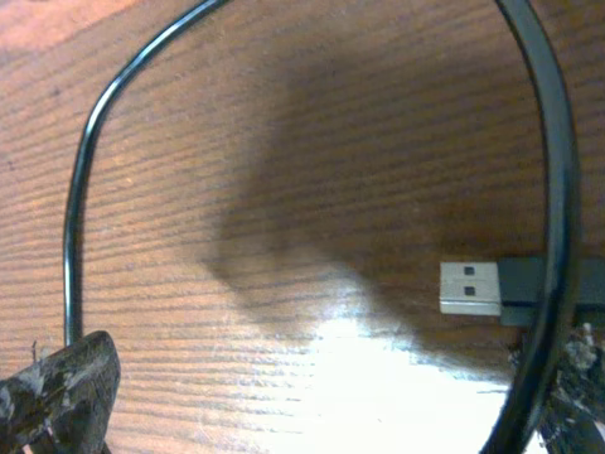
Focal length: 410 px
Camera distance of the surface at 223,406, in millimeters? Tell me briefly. The surface at 223,406 lies at roughly 134 mm from the camera.
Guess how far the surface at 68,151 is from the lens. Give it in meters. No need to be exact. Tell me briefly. The surface at 68,151 has a depth from the camera of 0.15 m.
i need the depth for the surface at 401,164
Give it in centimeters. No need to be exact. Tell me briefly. The camera sees the surface at 401,164 at a depth of 10 cm.
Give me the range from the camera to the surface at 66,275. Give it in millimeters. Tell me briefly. Along the camera's viewing axis, the surface at 66,275 is 153 mm out.
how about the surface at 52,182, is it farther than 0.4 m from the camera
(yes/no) no
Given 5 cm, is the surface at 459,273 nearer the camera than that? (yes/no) no
